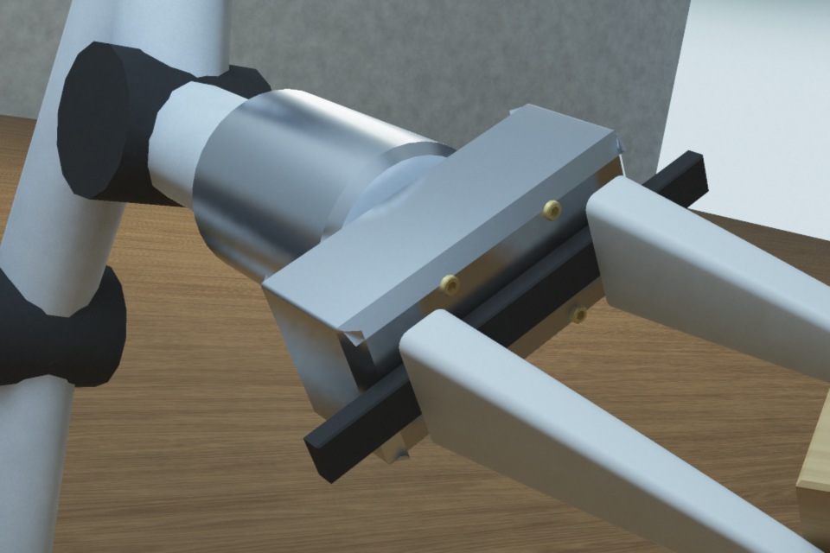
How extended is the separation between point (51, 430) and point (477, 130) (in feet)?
15.982

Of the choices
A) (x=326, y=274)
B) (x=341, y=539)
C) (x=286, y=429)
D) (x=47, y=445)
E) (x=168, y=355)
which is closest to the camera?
(x=326, y=274)

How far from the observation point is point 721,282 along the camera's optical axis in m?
0.280

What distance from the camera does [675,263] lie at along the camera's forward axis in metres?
0.289

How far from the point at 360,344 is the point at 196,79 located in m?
0.175

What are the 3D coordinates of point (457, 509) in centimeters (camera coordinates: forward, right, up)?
(94.1, 3.2, -17.4)

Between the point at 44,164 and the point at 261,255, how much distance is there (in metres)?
0.162

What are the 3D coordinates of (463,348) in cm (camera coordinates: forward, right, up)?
(27.5, 1.1, -1.6)

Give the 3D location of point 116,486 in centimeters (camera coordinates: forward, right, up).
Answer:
(86.3, -20.4, -14.3)

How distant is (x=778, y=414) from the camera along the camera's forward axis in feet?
4.913

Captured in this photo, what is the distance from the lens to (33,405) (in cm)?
50.7

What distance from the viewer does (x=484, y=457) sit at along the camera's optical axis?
0.927 ft

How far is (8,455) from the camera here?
0.508 meters

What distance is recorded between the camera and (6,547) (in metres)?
0.514

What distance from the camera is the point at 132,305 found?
4.830 ft

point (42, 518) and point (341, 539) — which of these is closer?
point (42, 518)

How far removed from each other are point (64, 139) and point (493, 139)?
18.0 centimetres

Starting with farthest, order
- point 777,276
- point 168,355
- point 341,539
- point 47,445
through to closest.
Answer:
point 168,355 → point 341,539 → point 47,445 → point 777,276

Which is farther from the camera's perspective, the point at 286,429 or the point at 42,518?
the point at 286,429

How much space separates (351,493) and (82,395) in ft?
0.906

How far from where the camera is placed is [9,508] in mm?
511

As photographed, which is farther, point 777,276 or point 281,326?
point 281,326

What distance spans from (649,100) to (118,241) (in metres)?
4.314
